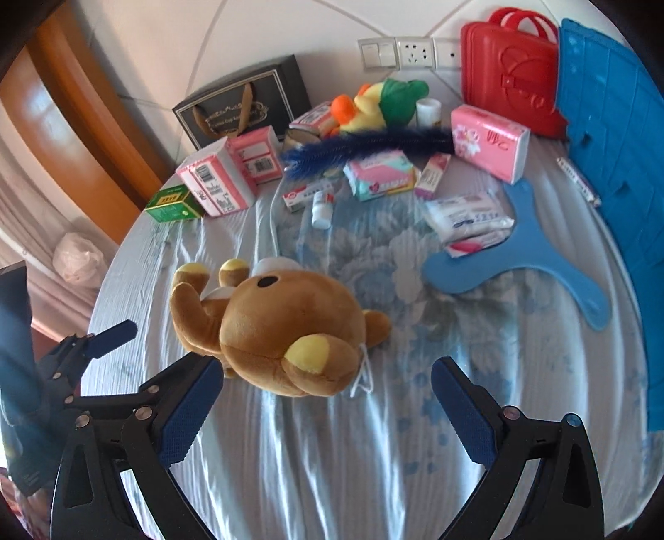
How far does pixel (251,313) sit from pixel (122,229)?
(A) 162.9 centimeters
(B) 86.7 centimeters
B
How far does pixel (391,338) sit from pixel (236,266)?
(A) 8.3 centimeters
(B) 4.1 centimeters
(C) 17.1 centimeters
C
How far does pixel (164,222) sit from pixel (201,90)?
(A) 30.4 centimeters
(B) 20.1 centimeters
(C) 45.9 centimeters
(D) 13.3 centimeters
A
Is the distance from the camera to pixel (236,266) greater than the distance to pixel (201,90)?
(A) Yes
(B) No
B
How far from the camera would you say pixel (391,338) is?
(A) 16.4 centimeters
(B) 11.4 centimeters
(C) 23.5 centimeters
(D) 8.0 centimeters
C
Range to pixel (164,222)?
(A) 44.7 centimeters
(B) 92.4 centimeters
A
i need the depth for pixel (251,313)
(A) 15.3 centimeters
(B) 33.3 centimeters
A
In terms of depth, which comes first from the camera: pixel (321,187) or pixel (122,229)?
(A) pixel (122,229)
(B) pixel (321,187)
B
